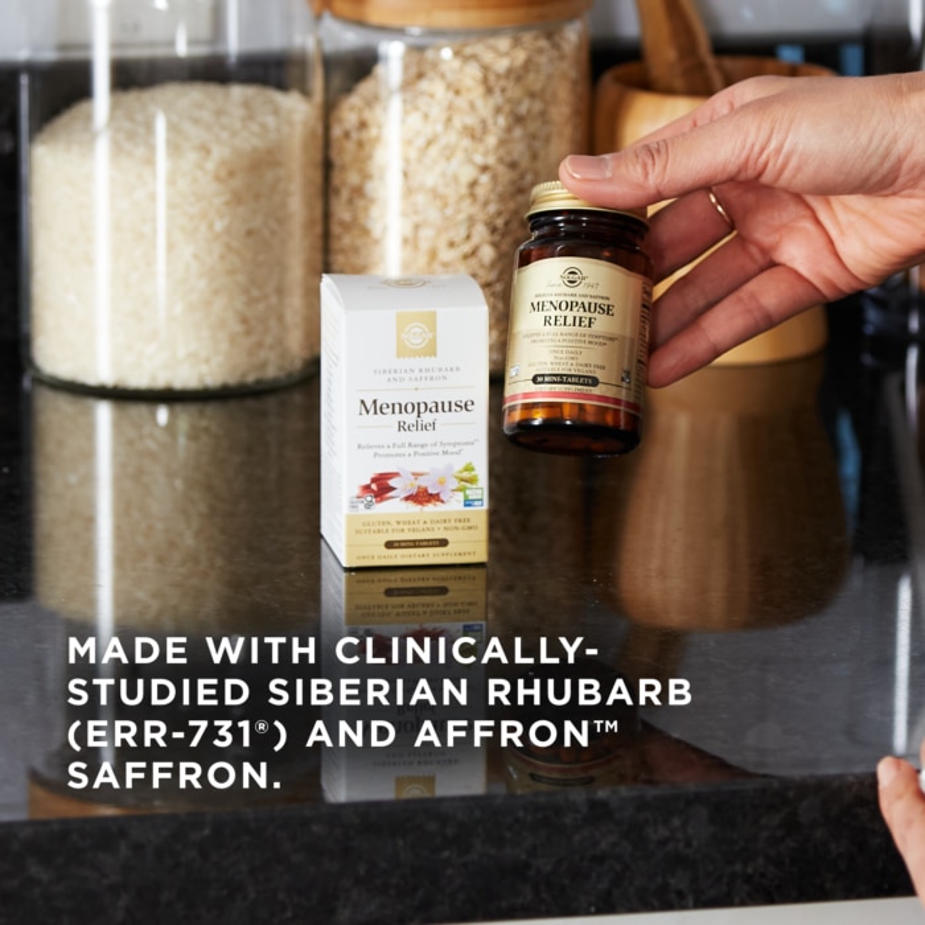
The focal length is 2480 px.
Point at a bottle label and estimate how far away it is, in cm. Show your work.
Location: (578, 334)
Edge pixels: (566, 401), (592, 259)
Span in the image = sqrt((592 - 566)^2 + (401 - 259)^2) = 144 px
Physical span ≈ 4.8 cm
Distance = focal length * physical span / span in the image = 2480 * 4.8 / 144 = 82.7 cm
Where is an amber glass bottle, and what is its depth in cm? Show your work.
Location: (578, 329)
Edge pixels: (572, 453), (580, 200)
Span in the image = sqrt((580 - 572)^2 + (453 - 200)^2) = 253 px
Physical span ≈ 8.6 cm
Distance = focal length * physical span / span in the image = 2480 * 8.6 / 253 = 84.3 cm
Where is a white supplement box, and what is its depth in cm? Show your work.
Location: (403, 420)
Edge pixels: (401, 278), (406, 563)
Span in the image = sqrt((406 - 401)^2 + (563 - 278)^2) = 285 px
Physical span ≈ 9.8 cm
Distance = focal length * physical span / span in the image = 2480 * 9.8 / 285 = 85.3 cm
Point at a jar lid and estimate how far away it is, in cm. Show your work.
Location: (568, 201)
Edge pixels: (530, 194), (648, 220)
Span in the image = sqrt((648 - 530)^2 + (220 - 194)^2) = 121 px
Physical span ≈ 4.1 cm
Distance = focal length * physical span / span in the image = 2480 * 4.1 / 121 = 84.0 cm
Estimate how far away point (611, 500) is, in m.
0.96
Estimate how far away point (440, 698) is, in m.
0.79
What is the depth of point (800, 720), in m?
0.77
